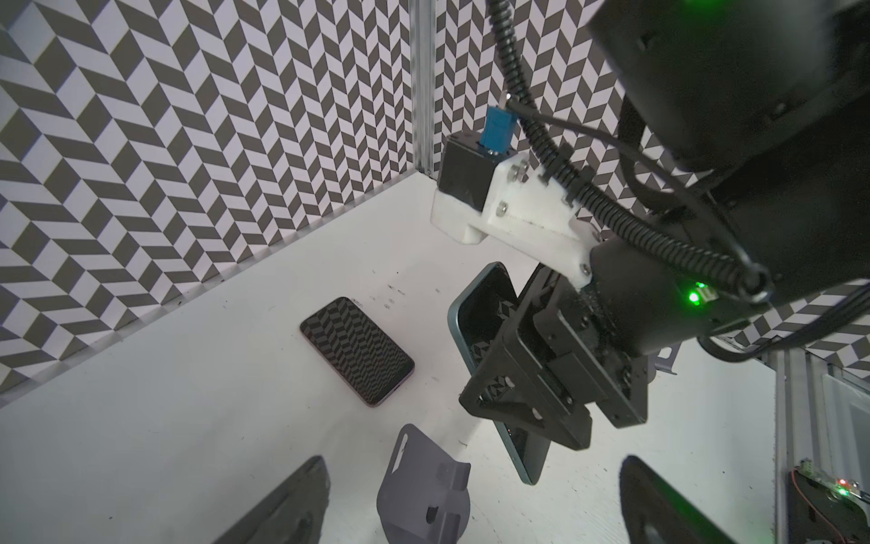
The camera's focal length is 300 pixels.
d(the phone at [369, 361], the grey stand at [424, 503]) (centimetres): 18
